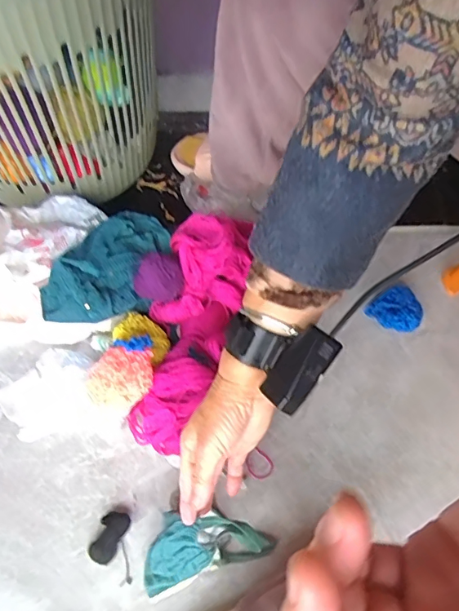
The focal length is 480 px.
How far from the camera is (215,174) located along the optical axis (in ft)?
2.385

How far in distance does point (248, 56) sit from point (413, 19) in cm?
20.4

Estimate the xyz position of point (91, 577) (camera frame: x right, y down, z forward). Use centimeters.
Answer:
(-16.6, 32.8, 55.4)

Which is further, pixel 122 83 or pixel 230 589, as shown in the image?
pixel 122 83

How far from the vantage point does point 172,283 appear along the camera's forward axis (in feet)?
2.105

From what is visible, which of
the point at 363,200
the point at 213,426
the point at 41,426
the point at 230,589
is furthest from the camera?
the point at 41,426

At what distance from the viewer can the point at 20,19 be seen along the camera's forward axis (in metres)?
0.497

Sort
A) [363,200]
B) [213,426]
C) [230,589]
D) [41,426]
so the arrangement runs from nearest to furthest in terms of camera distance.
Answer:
1. [363,200]
2. [213,426]
3. [230,589]
4. [41,426]

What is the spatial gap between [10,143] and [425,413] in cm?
67.2

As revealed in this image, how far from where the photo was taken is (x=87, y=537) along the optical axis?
0.575 m

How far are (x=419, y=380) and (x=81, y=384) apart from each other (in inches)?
18.48

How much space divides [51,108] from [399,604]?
0.637 meters

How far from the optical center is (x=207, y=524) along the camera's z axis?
464 millimetres

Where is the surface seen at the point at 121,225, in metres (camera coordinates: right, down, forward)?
(-0.158, -0.115, 0.695)

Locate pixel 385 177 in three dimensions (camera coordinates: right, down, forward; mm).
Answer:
(109, -90, 354)

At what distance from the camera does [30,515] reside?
1.917ft

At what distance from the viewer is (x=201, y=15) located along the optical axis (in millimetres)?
1311

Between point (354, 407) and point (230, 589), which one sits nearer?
point (230, 589)

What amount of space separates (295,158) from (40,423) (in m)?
0.473

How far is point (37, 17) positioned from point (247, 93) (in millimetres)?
230

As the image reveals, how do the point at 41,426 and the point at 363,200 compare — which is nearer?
the point at 363,200

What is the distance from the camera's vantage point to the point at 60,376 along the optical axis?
0.638 metres

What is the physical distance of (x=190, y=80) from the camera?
0.997 meters
